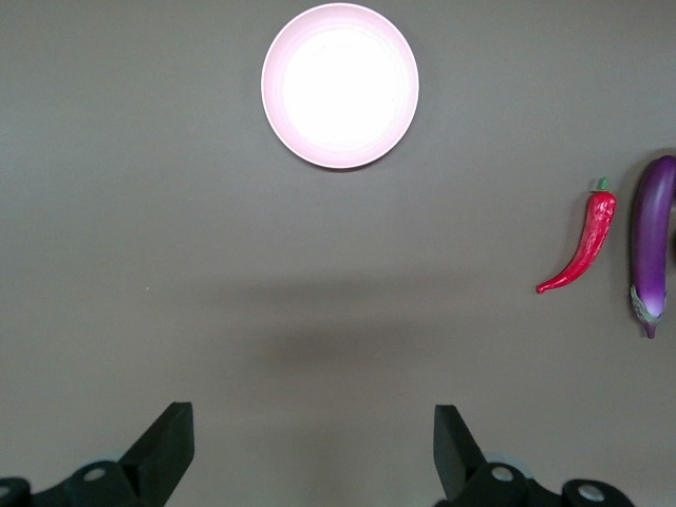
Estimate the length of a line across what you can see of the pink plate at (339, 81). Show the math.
Physical size ≈ 19.6 cm
Opposite edges: (261, 86), (417, 86)
Size in the image = 417 − 261 = 156 px
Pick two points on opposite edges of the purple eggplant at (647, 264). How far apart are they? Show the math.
Physical size ≈ 22.6 cm
Opposite edges: (642, 324), (658, 159)
Size in the image = √((658 − 642)² + (324 − 159)²) = 166 px
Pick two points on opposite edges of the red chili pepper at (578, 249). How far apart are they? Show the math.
Physical size ≈ 14.1 cm
Opposite edges: (557, 287), (612, 194)
Size in the image = √((612 − 557)² + (287 − 194)²) = 108 px
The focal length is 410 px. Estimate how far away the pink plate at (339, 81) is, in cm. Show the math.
Depth = focal length × physical size / size in the image = 410 × 19.6 / 156 = 51.5 cm
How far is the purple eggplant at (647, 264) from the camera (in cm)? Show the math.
Depth = focal length × physical size / size in the image = 410 × 22.6 / 166 = 55.8 cm
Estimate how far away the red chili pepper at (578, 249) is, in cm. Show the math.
Depth = focal length × physical size / size in the image = 410 × 14.1 / 108 = 53.5 cm
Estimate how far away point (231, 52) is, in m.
0.525
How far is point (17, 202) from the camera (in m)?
0.554
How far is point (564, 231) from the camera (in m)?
0.567
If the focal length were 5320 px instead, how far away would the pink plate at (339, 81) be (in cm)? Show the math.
Depth = focal length × physical size / size in the image = 5320 × 19.6 / 156 = 668.4 cm
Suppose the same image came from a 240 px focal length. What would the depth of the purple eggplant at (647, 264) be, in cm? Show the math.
Depth = focal length × physical size / size in the image = 240 × 22.6 / 166 = 32.7 cm
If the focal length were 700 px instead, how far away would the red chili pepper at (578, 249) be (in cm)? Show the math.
Depth = focal length × physical size / size in the image = 700 × 14.1 / 108 = 91.4 cm
